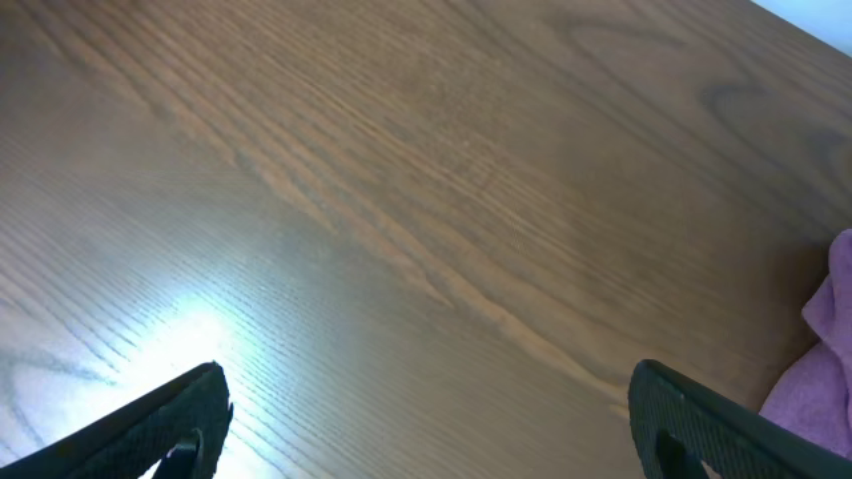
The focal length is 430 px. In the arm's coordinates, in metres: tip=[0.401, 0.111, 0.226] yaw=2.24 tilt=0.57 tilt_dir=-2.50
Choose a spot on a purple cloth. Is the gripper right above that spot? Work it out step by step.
Purple cloth: at (806, 406)
Going straight down, the gripper lands at: (417, 328)
Error right in the picture: about 0.284 m
Error up in the picture: about -0.054 m
Picture right, in the arm's axes = (cos(yaw), sin(yaw)) = (cos(2.24), sin(2.24)) = (-0.620, 0.784)
Picture up, in the arm's axes = (-sin(yaw), cos(yaw)) = (-0.784, -0.620)
Move = error right * picture right + error up * picture up = 0.284 * (-0.620, 0.784) + (-0.054) * (-0.784, -0.620) = (-0.134, 0.256) m
Target = tip + move = (0.401, 0.111) + (-0.134, 0.256) = (0.267, 0.367) m
Distance to move = sqrt((-0.134)^2 + 0.256^2) = 0.289 m
Lined up (within 0.02 m)? 0.289 >= 0.02, so no
